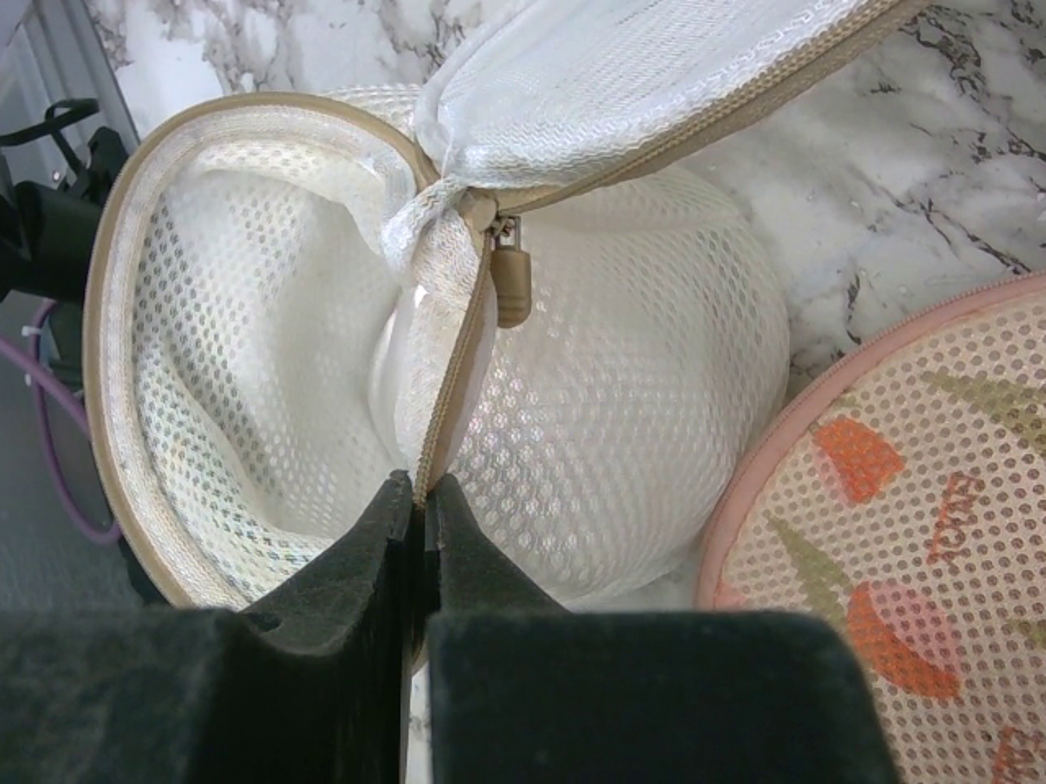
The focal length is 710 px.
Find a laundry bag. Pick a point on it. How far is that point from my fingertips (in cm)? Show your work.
Where the fingertips would meet: pixel (422, 484), depth ≈ 14.9 cm
Laundry bag: pixel (422, 285), depth ≈ 14.8 cm
Forward = object depth − fingertip depth = 14.8 − 14.9 = -0.1 cm
Right of the fingertips ≈ 0.0 cm
Down from the fingertips ≈ -4.2 cm
Total distance = √(forward² + right² + down²) = √((-0.1)² + 0.0² + (-4.2)²) = 4.2 cm
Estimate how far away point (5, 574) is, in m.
0.485
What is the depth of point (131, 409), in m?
0.210
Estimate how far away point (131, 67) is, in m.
0.470
